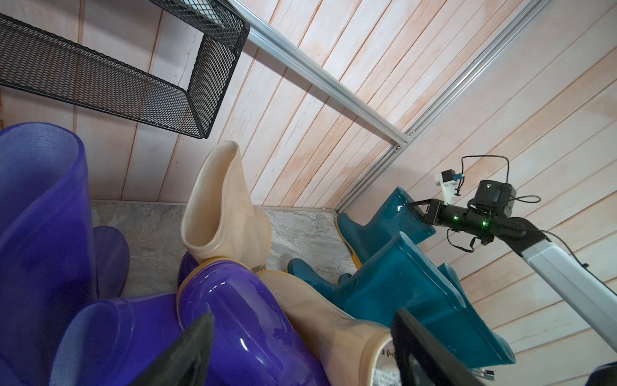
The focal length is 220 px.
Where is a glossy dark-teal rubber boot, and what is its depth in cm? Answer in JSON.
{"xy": [395, 219], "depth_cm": 63.3}
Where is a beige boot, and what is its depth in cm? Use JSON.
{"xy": [226, 228], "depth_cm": 23.7}
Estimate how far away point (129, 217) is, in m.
0.404
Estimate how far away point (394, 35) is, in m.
0.485
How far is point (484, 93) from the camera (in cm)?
66.2
